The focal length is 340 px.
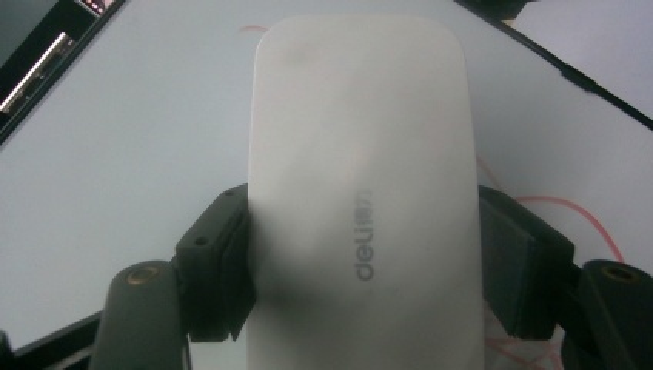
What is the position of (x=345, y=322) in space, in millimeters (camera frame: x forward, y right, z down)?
(82, 5, 34)

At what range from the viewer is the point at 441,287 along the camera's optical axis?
8.3 cm

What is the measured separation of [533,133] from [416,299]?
0.251 ft

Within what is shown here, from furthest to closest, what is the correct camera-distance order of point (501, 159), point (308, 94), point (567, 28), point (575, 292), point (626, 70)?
1. point (567, 28)
2. point (626, 70)
3. point (501, 159)
4. point (308, 94)
5. point (575, 292)

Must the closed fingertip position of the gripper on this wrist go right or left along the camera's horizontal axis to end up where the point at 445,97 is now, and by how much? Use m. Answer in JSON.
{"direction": "right", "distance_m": 0.023}

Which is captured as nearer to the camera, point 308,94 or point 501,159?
point 308,94

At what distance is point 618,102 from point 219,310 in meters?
0.145

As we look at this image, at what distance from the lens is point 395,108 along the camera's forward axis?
90 millimetres

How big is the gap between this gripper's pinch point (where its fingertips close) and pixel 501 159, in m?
0.054

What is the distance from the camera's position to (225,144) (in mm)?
119

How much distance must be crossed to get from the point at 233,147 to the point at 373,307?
7.2cm

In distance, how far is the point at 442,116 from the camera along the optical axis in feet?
0.294

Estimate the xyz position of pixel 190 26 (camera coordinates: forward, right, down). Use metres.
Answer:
(0.120, -0.049, -0.057)

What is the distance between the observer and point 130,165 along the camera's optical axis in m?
0.117

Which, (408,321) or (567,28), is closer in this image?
(408,321)

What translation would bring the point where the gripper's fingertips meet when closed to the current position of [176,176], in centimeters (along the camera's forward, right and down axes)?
(0.4, -6.3, -1.1)

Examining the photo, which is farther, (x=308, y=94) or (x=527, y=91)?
(x=527, y=91)

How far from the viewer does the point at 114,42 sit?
0.117 metres

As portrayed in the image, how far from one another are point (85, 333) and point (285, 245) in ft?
0.144

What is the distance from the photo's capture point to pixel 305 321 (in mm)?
83

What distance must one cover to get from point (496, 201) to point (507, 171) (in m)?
0.037

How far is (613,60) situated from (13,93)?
1696 mm

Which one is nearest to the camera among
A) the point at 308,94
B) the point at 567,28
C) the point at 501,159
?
the point at 308,94

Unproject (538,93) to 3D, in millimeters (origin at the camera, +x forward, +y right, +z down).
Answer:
(118, 75, -33)

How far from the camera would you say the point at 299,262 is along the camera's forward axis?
3.33 inches

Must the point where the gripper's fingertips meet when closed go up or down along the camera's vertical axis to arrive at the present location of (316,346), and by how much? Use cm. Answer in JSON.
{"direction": "down", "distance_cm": 3.2}

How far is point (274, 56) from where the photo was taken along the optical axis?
93 millimetres
